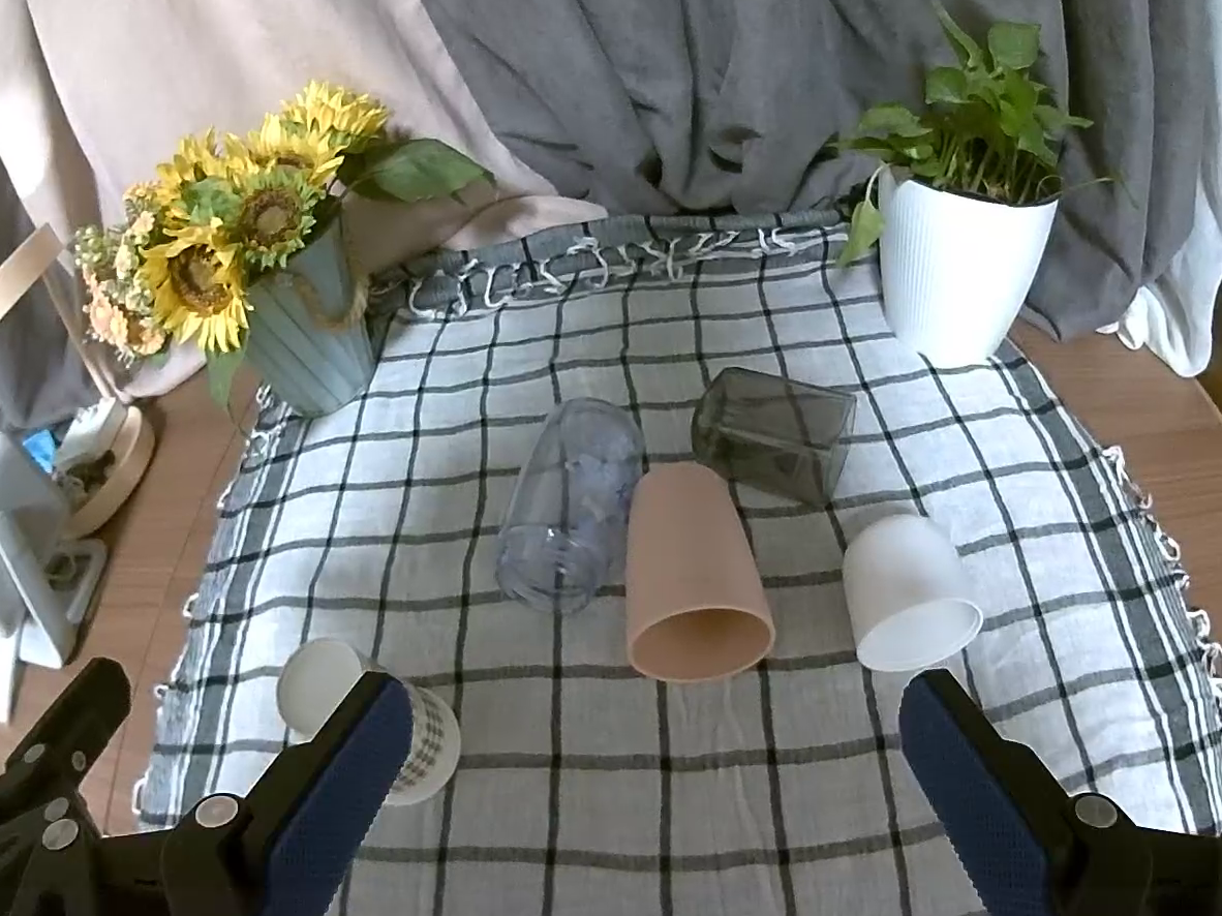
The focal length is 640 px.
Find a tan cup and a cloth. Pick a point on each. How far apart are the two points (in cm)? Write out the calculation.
Tan cup: pixel (671, 574), depth: about 30.9 cm
Cloth: pixel (631, 849), depth: about 28.4 cm
Gap in the image plane: about 14.0 cm
Depth gap = 30.9 - 28.4 = 2.5 cm
Distance = sqrt(gap in the image plane^2 + depth gap^2) = sqrt(14.0^2 + 2.5^2) = 14.2 cm
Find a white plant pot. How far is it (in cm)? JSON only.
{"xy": [957, 262], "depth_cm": 39.2}
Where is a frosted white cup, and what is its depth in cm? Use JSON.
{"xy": [906, 588], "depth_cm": 28.9}
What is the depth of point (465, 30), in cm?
43.8
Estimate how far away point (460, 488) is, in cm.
44.8
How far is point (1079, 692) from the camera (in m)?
0.296
